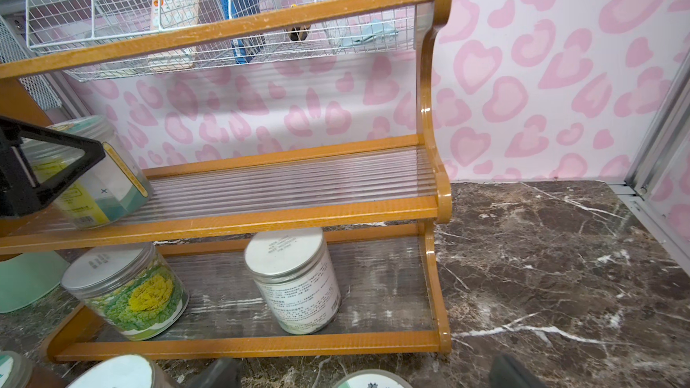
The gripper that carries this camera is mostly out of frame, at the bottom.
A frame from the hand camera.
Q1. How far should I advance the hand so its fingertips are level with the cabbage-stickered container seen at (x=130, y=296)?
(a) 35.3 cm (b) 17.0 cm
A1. b

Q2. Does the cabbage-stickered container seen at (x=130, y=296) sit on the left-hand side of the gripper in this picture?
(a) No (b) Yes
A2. b

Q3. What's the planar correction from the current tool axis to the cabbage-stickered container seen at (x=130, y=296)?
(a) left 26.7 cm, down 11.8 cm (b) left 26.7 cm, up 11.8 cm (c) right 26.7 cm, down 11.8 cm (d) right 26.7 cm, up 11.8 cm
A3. a

